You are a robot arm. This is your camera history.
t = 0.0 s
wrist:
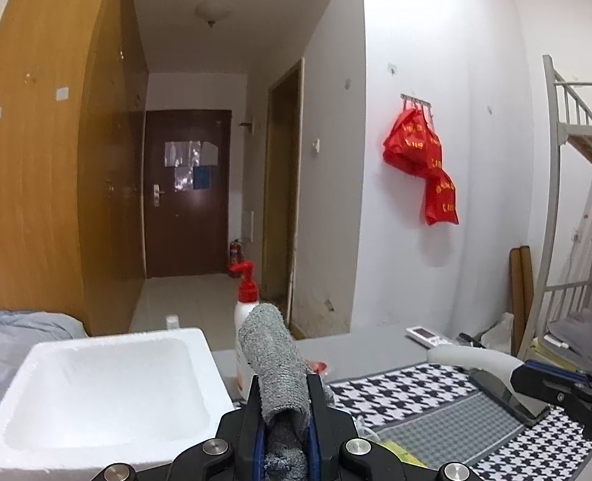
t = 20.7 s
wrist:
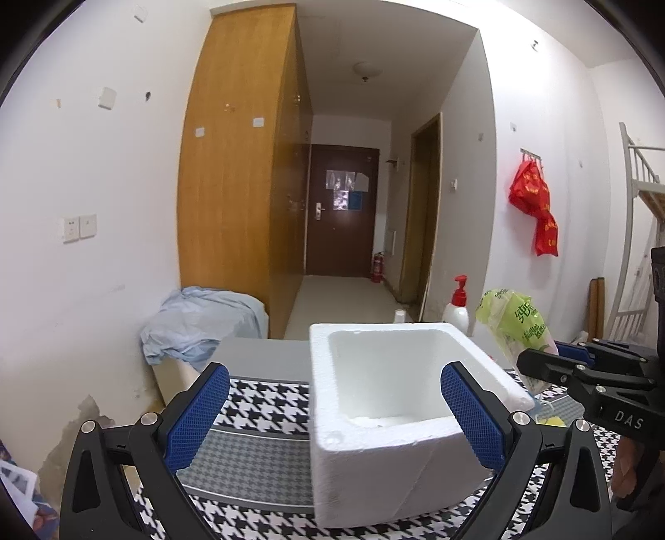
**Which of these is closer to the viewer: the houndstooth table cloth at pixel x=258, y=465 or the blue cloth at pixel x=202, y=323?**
The houndstooth table cloth.

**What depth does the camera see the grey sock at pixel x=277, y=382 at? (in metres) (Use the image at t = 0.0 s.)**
Around 0.1 meters.

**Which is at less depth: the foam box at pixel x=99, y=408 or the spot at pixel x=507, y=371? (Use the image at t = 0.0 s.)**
The spot at pixel x=507, y=371.

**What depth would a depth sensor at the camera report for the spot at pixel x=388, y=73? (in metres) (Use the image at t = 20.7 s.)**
Around 1.9 meters.

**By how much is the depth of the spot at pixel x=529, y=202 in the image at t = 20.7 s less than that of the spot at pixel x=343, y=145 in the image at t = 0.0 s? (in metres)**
0.5 meters.

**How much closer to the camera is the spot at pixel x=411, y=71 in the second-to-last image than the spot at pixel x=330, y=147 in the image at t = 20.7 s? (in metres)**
2.0 meters.

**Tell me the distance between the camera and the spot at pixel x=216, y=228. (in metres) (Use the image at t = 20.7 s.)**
Around 1.3 meters.

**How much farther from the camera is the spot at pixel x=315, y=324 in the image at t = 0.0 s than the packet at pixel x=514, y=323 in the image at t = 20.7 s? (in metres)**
1.9 meters.

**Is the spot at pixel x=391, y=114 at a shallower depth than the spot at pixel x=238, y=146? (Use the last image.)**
No.

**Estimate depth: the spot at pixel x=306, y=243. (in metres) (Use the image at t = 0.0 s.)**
Around 2.1 meters.

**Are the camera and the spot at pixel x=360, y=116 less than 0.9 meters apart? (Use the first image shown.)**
No.

